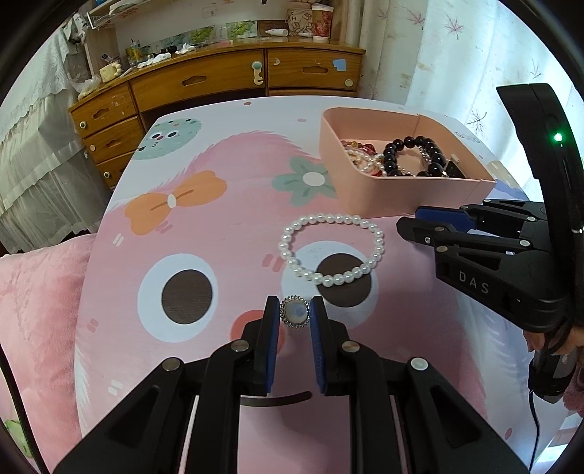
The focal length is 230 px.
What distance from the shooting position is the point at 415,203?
17.2cm

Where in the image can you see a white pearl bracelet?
[332, 249]

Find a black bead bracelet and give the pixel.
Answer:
(412, 155)

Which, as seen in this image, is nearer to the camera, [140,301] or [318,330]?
[318,330]

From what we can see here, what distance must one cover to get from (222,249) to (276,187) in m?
0.076

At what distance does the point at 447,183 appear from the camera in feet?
0.506

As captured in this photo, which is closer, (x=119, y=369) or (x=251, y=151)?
(x=119, y=369)

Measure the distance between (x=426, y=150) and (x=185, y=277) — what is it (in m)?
0.252

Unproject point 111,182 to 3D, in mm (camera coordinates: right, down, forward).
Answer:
(-870, -316, 796)

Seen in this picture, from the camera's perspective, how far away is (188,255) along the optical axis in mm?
161

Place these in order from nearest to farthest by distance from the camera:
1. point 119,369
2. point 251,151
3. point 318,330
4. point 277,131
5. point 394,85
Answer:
point 318,330 < point 119,369 < point 251,151 < point 277,131 < point 394,85

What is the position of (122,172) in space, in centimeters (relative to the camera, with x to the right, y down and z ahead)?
(-77.4, -34.6, 77.7)

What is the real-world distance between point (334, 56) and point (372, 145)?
0.623m

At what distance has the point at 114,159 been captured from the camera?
27.92 inches

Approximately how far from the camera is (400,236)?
173mm

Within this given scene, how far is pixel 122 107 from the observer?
0.534m

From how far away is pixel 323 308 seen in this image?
0.103m

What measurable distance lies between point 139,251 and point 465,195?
0.309m

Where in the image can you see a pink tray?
(368, 193)

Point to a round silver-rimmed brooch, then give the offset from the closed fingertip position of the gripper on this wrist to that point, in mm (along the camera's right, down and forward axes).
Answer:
[294,313], offset (2, 2, -10)

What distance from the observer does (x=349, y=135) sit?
0.241 metres

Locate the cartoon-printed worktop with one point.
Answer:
(204, 218)
